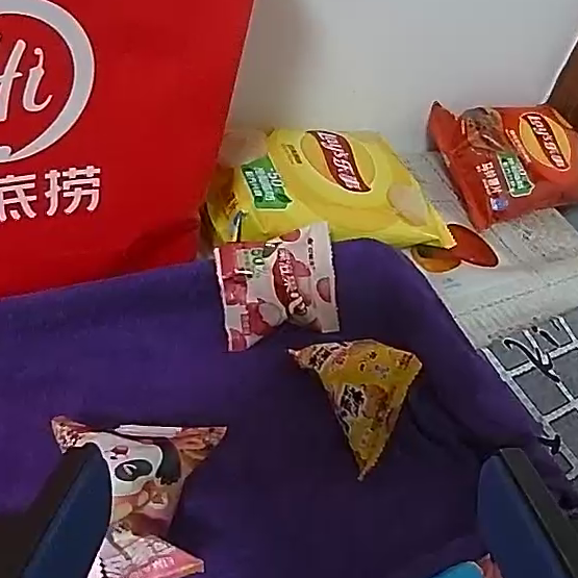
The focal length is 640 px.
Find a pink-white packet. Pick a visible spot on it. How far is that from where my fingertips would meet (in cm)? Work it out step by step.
Where the fingertips would meet: pixel (293, 460), depth ~ 13.1 cm
Pink-white packet: pixel (276, 282), depth ~ 37.0 cm
Forward = object depth - fingertip depth = 37.0 - 13.1 = 23.9 cm
Right of the fingertips ~ -1.0 cm
Down from the fingertips ~ -4.1 cm
Total distance = sqrt(forward**2 + right**2 + down**2) = sqrt(23.9**2 + (-1.0)**2 + (-4.1)**2) = 24.3 cm
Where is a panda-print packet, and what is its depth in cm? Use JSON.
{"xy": [151, 476], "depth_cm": 24.6}
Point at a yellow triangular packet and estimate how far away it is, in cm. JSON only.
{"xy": [359, 398], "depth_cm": 32.5}
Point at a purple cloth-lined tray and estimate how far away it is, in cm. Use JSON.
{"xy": [203, 341], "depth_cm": 36.7}
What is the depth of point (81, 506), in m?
0.098
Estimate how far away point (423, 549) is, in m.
0.305
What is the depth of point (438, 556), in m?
0.272
